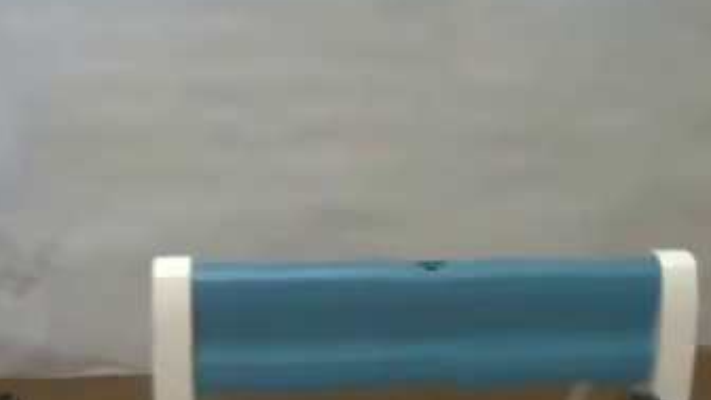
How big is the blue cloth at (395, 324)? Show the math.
Physical size ≈ 25.4 cm
Edge pixels: (195, 327), (655, 322)
Size in the image = sqrt((655 - 195)^2 + (327 - 322)^2) = 460 px
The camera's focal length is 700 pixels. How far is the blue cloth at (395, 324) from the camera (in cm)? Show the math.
Distance = focal length * physical size / size in the image = 700 * 25.4 / 460 = 38.7 cm
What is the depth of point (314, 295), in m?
0.369
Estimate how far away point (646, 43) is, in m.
0.611
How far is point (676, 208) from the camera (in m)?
0.678
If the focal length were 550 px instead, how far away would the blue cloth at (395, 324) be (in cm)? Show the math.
Distance = focal length * physical size / size in the image = 550 * 25.4 / 460 = 30.4 cm
